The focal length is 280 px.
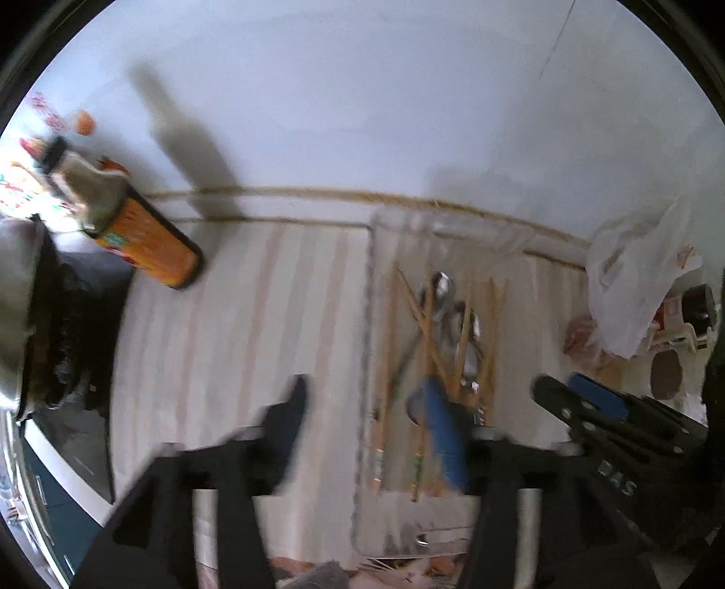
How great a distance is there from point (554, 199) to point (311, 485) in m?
0.376

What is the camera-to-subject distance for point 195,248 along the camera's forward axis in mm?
271

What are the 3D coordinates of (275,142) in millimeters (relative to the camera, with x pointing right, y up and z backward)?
(-79, 144, -206)

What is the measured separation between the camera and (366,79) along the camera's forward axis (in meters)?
0.141

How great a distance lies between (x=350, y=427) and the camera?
25.2cm

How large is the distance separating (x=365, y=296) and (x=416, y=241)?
8.3 cm

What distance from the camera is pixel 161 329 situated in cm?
27.4

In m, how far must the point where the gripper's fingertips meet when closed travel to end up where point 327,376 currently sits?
0.144

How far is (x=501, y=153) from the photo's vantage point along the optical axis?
0.184 meters

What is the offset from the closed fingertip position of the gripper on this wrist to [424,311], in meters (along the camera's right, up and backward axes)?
(0.059, 0.029, -0.145)

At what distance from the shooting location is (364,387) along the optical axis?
263 mm

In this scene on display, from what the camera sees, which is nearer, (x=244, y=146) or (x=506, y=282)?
(x=244, y=146)

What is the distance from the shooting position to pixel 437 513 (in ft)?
0.745

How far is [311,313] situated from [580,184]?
29.9 centimetres

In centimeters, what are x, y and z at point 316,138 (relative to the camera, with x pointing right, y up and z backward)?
(-4.1, 14.0, -20.1)

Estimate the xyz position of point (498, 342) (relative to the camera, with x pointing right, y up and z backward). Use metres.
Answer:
(0.142, -0.039, -0.273)

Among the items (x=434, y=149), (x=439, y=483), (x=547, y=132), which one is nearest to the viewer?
(x=547, y=132)

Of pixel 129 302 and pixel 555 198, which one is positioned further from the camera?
pixel 129 302

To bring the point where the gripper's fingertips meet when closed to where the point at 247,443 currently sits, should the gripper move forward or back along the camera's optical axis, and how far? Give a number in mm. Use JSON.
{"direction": "back", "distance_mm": 59}

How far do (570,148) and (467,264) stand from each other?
170 mm

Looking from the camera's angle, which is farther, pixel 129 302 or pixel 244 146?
pixel 129 302

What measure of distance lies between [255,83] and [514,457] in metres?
0.252

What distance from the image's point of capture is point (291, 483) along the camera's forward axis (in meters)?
0.234

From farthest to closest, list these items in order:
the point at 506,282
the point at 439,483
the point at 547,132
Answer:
the point at 506,282
the point at 439,483
the point at 547,132

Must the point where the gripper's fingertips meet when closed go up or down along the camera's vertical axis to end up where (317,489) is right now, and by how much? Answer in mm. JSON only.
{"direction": "down", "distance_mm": 151}

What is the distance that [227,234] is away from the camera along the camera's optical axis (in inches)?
11.97

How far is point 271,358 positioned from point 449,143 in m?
0.258
